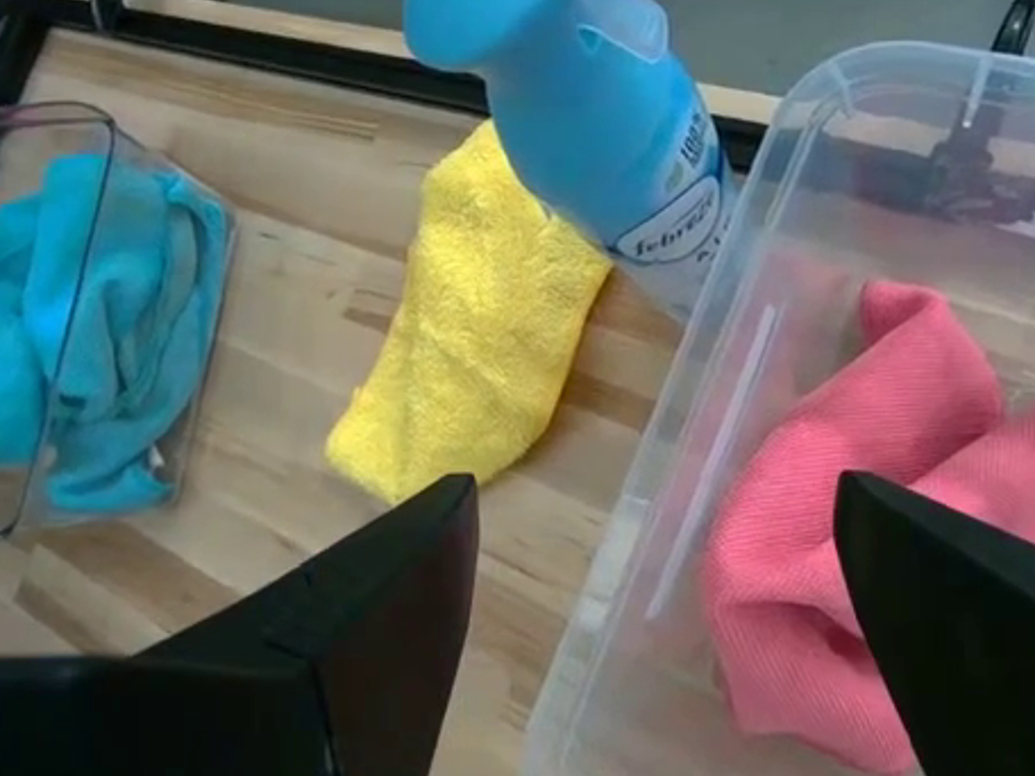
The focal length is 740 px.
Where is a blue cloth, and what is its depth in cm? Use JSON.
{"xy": [51, 321], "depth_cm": 39.8}
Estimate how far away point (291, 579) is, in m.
0.071
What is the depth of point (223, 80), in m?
0.534
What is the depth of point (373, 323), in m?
0.446
